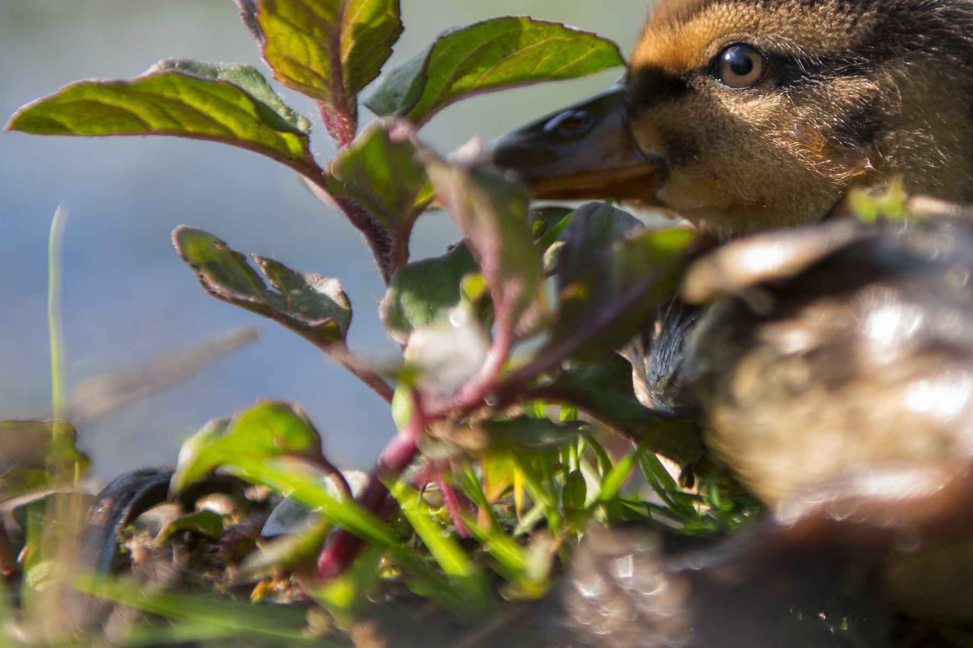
[request] How long do you think the green leaf at (177,110) is, in mm? Leave out the unit.
[reply] 27
[request] I'd like the distance from the camera to the green leaf at (177,110). (in mm) Leave out the unit.
[reply] 127
[request] What's the range from the camera to the leafy plant sprig, in mm? Leave out the unit.
[reply] 121
[request] Give the 3D distance separating the leafy plant sprig at (437,309) and the green leaf at (177,110). (in mm) Leave out the unit.
[reply] 32
